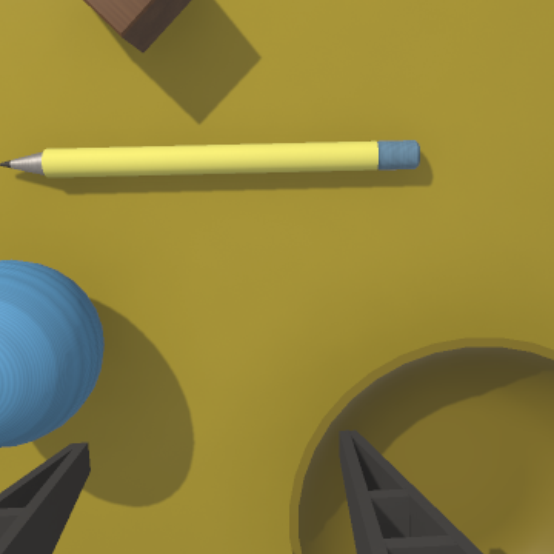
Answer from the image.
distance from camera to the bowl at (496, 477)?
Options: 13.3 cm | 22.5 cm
22.5 cm
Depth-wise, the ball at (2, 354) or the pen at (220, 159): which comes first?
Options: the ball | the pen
the ball
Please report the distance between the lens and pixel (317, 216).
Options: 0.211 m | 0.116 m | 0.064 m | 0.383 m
0.211 m
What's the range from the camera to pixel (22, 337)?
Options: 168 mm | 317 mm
168 mm
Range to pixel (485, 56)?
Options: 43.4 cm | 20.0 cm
20.0 cm
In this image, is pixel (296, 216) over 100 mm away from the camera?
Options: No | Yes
Yes
